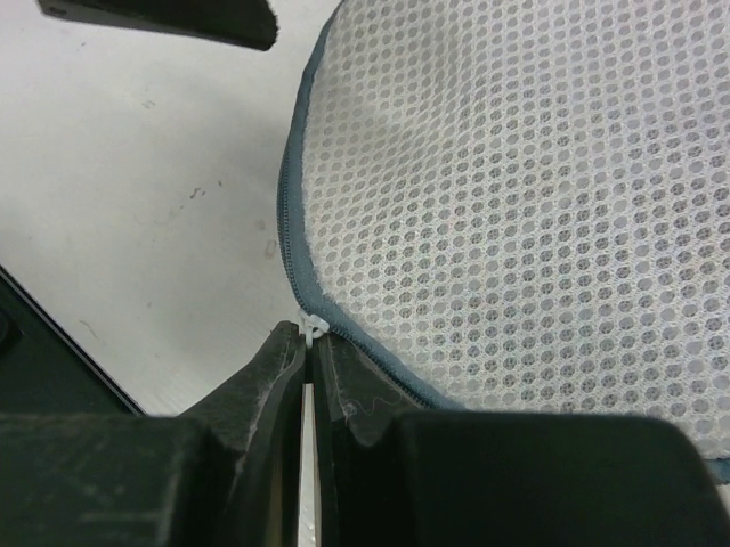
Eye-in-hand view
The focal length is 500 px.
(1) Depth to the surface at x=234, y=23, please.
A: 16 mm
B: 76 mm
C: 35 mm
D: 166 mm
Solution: D
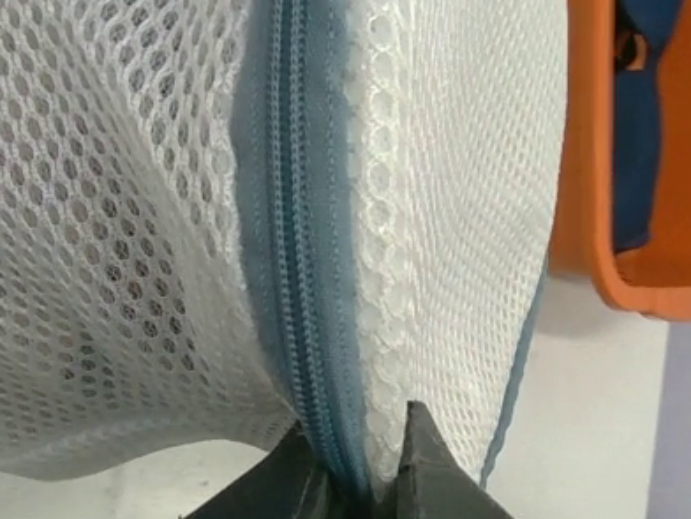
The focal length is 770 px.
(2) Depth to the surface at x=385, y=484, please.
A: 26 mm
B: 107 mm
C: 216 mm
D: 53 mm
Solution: B
